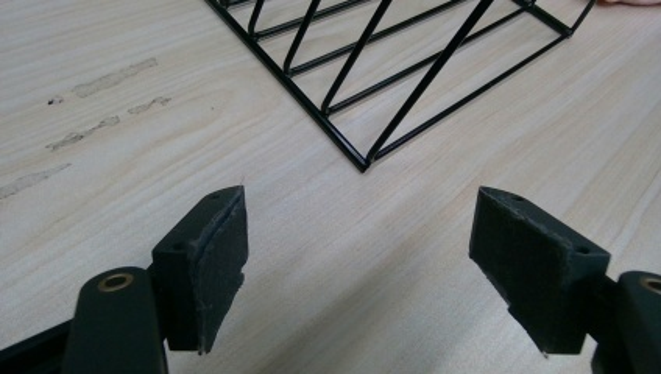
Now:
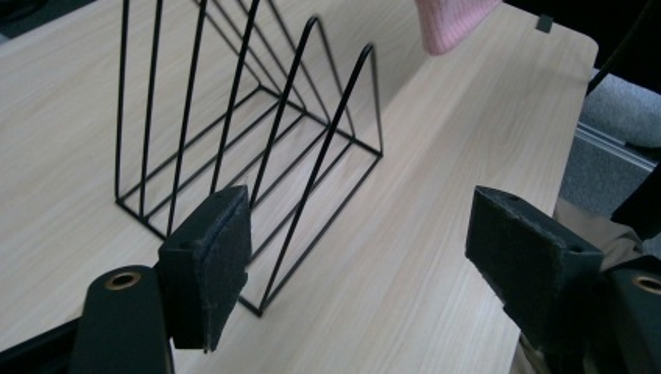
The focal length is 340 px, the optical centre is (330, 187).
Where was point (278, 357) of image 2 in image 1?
[382, 237]
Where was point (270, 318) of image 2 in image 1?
[379, 179]
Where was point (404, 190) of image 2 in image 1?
[602, 83]
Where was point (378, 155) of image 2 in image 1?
[564, 33]
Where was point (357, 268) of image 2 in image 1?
[525, 157]
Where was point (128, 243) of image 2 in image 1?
[193, 27]
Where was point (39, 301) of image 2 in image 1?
[52, 54]
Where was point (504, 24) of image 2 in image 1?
out of view
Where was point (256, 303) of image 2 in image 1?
[362, 153]
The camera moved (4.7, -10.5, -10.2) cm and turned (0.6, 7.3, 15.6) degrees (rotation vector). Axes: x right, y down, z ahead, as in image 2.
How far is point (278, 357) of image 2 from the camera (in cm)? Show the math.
Same point in image 1: (382, 237)
Lens distortion: small
With the camera's turn undone = (382, 237) rotated by (-0.6, -7.3, -15.6) degrees = (351, 230)
Parallax in y = 230 − 357 = -127 px
Pixels from centre = 230 − 187 = 43 px
Depth = (focal length × move down − pixels from centre × move ahead) / parallax = (340 × (-10.5) − 43 × (-10.2)) / (-127) = (-3570 − (-438.6)) / (-127) = -3131.4 / (-127) = 24.7 cm
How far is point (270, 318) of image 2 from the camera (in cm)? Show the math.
Same point in image 1: (379, 179)
Lens distortion: small
With the camera's turn undone = (379, 179) rotated by (-0.6, -7.3, -15.6) degrees = (332, 176)
Parallax in y = 176 − 318 = -142 px
Pixels from centre = 176 − 187 = -11 px
Depth = (focal length × move down − pixels from centre × move ahead) / parallax = (340 × (-10.5) − (-11) × (-10.2)) / (-142) = (-3570 − 112.2) / (-142) = -3682.2 / (-142) = 25.9 cm
